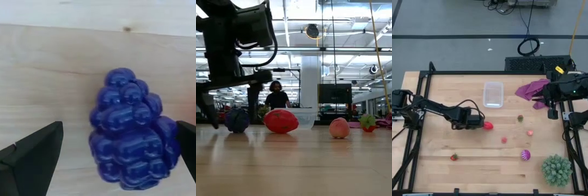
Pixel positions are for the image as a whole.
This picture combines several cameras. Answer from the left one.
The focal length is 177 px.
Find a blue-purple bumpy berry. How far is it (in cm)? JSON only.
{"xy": [133, 133], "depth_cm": 8.7}
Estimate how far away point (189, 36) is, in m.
0.121
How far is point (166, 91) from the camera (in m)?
0.126
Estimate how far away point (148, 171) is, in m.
0.087
